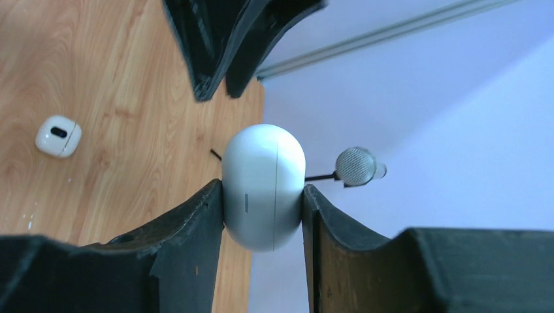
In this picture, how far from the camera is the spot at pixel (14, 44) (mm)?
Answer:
Around 357 millimeters
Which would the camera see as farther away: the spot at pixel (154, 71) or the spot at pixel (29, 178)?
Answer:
The spot at pixel (154, 71)
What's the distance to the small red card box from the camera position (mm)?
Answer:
There isn't a small red card box in this view.
